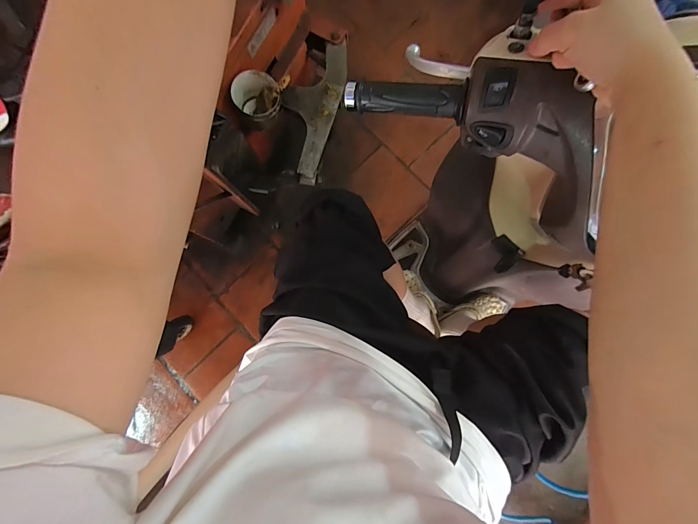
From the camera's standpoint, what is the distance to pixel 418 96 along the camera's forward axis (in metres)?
0.358

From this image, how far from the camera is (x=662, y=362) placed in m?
0.171

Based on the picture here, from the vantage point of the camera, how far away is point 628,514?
16.0 cm

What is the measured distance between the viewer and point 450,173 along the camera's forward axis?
0.738m

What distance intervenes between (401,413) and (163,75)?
1.082ft

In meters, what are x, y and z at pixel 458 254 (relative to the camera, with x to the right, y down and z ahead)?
(0.278, -0.020, 0.849)

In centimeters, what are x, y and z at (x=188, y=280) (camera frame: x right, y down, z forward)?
(-62.6, 7.0, 130.0)

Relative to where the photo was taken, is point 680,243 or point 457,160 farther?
point 457,160

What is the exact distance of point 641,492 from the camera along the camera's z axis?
15.9cm

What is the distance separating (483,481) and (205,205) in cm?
97.4

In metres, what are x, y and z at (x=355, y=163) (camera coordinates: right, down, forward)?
(0.028, -0.407, 1.378)

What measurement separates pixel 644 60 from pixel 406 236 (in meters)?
0.820

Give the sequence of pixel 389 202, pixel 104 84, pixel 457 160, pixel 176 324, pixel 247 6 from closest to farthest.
1. pixel 104 84
2. pixel 457 160
3. pixel 247 6
4. pixel 176 324
5. pixel 389 202

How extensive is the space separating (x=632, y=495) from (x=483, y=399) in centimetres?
26.0

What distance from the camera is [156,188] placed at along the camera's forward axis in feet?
0.489

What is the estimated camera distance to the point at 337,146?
1388mm

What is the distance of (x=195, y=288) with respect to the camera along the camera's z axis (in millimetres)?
1311

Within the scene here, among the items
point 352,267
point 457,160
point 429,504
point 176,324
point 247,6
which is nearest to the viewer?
point 429,504

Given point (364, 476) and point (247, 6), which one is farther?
point (247, 6)

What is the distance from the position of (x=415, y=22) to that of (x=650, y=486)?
1792 millimetres

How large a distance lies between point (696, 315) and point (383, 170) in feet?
4.127

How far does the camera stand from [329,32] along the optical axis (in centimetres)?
110.0

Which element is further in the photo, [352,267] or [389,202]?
[389,202]
